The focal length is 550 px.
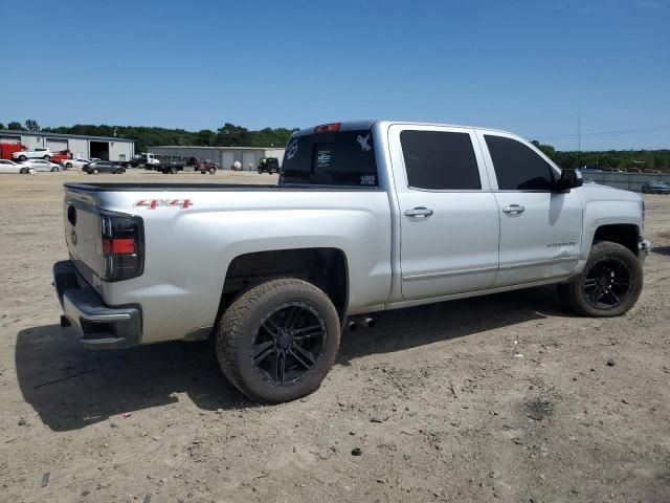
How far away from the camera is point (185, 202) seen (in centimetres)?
336

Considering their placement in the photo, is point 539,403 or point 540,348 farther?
point 540,348

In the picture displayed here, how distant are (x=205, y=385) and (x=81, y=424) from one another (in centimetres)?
91

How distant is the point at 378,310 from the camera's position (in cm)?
439

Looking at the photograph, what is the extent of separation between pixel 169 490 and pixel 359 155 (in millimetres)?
2928

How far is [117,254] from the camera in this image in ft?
10.5

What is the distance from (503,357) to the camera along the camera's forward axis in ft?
15.7

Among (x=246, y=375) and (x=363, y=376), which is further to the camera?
(x=363, y=376)

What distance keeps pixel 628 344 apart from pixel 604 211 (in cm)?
140

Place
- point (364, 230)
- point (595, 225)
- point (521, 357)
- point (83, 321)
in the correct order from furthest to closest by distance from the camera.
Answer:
point (595, 225) → point (521, 357) → point (364, 230) → point (83, 321)

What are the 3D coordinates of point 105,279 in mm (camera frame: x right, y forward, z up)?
(-1341, 3232, -162)

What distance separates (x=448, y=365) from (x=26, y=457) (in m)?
3.07

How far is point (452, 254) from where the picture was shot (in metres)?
4.58

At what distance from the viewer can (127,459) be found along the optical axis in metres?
3.15

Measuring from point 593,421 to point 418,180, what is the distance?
213 cm

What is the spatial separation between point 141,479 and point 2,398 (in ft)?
5.22

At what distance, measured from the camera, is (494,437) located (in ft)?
11.2

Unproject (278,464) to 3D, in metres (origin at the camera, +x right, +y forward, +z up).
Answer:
(-0.32, 3.12, -1.20)

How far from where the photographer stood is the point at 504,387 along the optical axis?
416cm

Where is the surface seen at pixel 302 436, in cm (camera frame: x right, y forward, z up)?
(-20, 343, -114)

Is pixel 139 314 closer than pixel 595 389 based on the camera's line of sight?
Yes

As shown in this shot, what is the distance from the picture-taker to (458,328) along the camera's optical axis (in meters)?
5.60

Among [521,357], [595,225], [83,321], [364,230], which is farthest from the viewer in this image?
[595,225]
